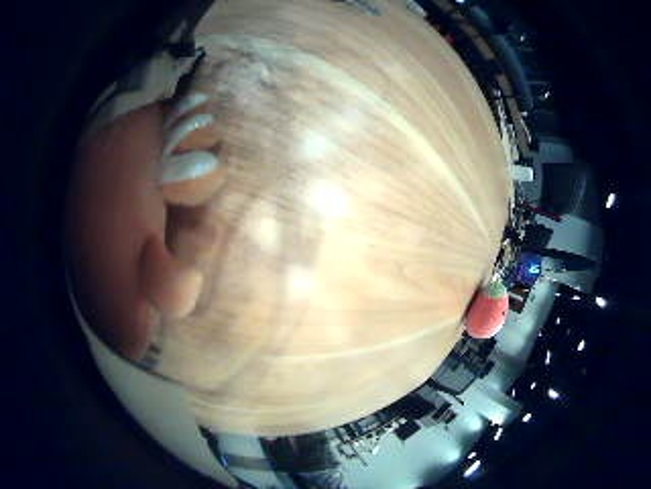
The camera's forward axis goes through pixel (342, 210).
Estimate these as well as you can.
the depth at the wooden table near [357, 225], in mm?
76 mm
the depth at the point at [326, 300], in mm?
76 mm
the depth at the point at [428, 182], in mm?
95 mm
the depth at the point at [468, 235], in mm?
146 mm
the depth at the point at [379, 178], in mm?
77 mm
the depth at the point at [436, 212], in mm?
105 mm
